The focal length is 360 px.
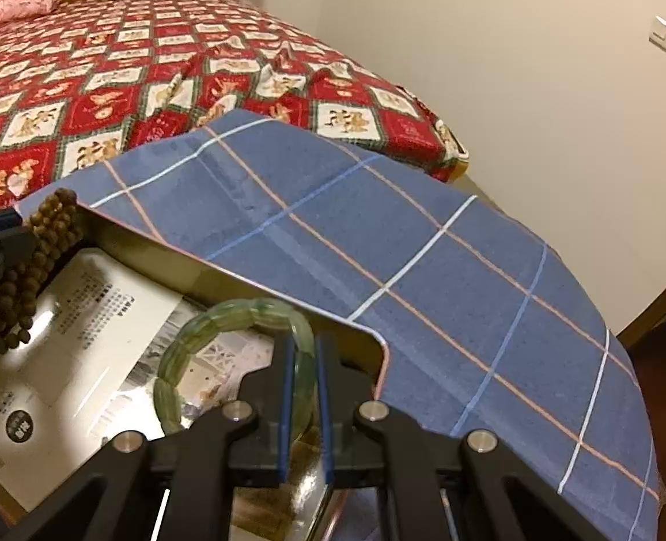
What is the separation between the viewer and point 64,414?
0.131 meters

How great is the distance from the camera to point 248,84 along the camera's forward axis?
0.383 m

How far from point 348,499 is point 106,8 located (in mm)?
1629

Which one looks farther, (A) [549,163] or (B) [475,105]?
(B) [475,105]

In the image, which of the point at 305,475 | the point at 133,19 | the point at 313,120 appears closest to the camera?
the point at 305,475

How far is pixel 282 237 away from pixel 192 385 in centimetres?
12.3

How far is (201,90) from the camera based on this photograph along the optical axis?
0.368 metres

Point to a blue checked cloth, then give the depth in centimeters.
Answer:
[426,235], 27.9 centimeters

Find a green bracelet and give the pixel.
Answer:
(218, 321)

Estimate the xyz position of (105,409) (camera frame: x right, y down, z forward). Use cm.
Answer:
(-11.3, 7.3, 14.1)

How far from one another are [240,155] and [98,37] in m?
0.708

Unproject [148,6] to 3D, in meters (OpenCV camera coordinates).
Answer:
(-0.675, -1.002, 0.916)

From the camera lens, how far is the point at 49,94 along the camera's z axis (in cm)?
31.1

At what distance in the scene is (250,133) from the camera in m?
0.287

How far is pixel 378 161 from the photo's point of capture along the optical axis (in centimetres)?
32.0

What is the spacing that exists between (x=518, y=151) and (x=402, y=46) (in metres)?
0.799

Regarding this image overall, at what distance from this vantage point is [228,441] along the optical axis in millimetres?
64

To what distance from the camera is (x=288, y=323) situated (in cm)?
12.7

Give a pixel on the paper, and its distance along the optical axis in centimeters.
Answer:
[79, 339], 15.9 centimeters

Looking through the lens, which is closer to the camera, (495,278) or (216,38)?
(495,278)
